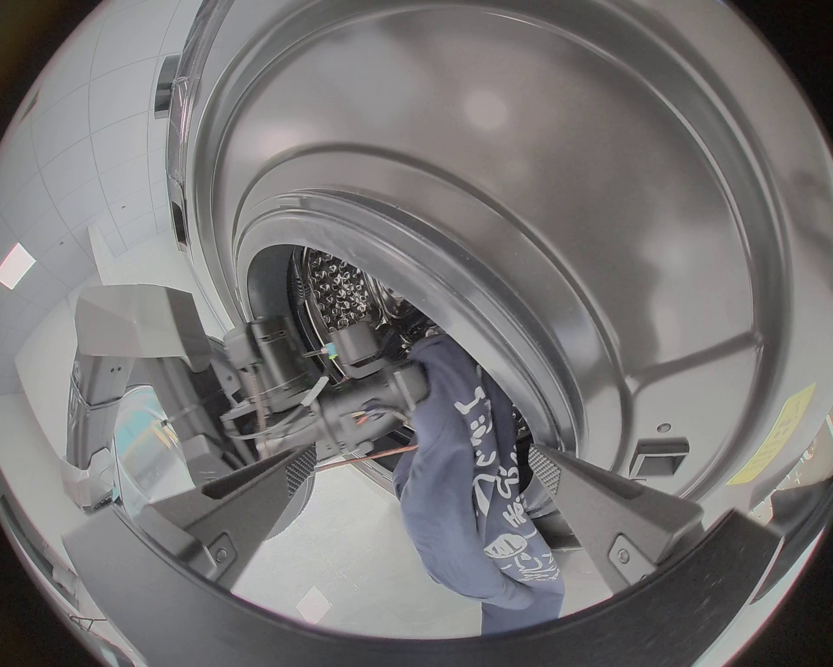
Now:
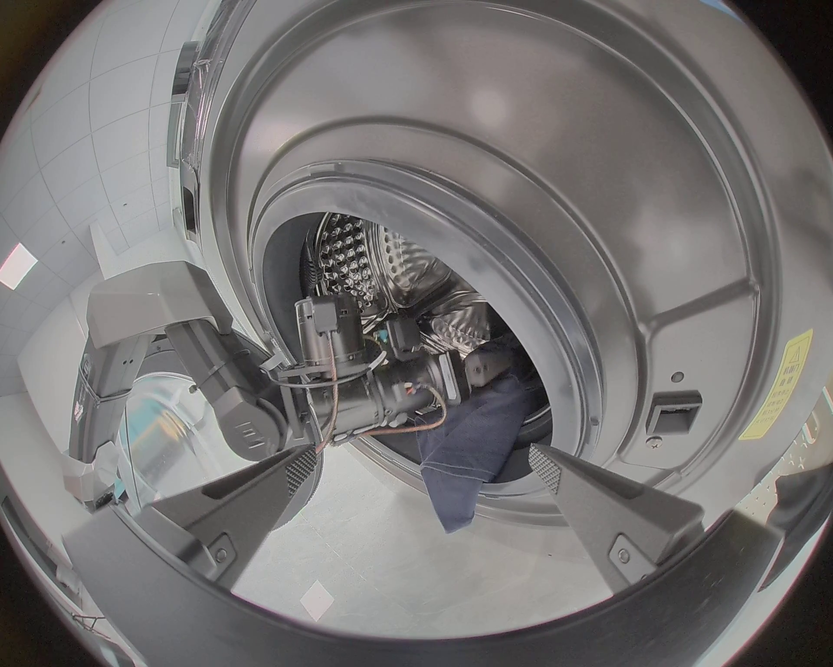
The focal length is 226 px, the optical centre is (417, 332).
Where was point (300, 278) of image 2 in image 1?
[287, 295]
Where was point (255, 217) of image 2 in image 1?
[237, 239]
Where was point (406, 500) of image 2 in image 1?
[399, 510]
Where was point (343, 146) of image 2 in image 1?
[310, 176]
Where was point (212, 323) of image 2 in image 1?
moved
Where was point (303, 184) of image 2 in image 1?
[275, 214]
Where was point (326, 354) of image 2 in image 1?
moved
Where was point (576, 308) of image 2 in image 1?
[555, 359]
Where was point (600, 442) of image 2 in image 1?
hidden
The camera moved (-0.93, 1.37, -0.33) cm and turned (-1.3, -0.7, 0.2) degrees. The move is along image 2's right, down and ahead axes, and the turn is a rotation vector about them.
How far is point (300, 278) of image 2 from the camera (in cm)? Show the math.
Same point in image 1: (287, 295)
Lens distortion: too large to triangulate
Depth by eye ≈ 23.5 cm
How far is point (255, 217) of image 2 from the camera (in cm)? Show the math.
Same point in image 1: (237, 239)
Lens distortion: too large to triangulate
Depth by eye ≈ 12.2 cm
